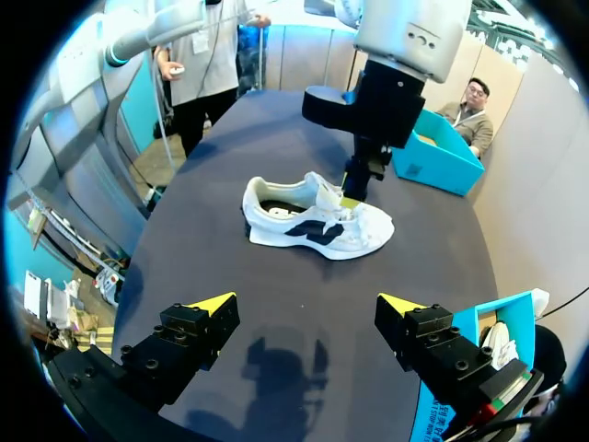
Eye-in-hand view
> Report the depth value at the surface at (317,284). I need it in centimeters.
Around 33.5 centimetres
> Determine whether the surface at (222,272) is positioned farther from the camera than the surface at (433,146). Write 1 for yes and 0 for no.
0
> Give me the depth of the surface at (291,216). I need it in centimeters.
Around 30.4 centimetres
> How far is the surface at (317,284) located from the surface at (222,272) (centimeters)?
Around 17.6 centimetres
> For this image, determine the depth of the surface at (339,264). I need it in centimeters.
Around 36.0 centimetres
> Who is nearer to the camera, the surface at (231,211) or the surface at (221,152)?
The surface at (231,211)
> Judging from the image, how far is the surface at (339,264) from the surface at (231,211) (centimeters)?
Around 25.3 centimetres
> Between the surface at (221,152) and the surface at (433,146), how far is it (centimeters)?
Around 60.3 centimetres
